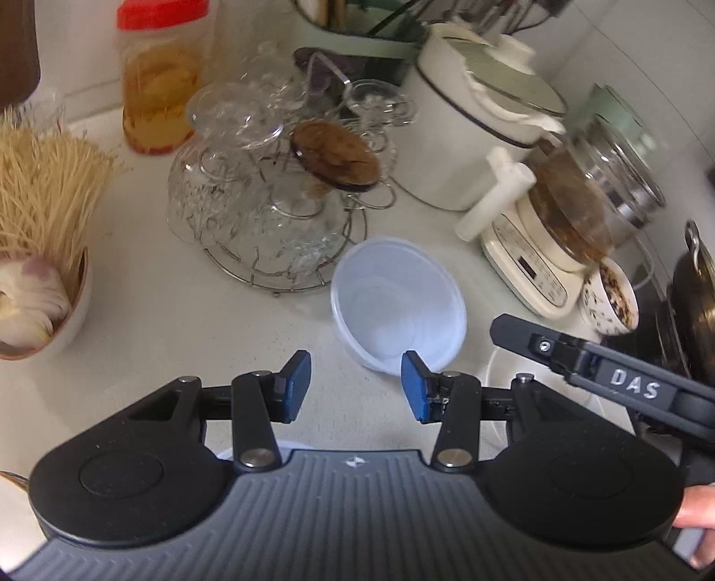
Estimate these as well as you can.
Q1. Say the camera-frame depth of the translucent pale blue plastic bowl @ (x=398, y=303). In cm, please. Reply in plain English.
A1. 31 cm or so.

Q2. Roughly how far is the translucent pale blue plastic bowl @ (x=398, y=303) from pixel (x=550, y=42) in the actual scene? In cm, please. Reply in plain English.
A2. roughly 80 cm

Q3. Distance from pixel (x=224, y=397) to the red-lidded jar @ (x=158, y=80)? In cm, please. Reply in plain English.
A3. approx 31 cm

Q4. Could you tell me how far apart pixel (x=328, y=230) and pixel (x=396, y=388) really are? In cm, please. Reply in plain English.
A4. Just about 14 cm.

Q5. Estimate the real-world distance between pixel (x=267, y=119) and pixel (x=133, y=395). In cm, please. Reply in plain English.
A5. Somewhere around 21 cm.

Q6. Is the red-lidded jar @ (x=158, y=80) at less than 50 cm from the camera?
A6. yes

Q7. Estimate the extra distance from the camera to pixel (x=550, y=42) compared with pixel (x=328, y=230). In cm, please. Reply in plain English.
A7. My estimate is 34 cm.

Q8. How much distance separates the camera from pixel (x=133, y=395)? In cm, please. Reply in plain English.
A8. It's about 20 cm away.

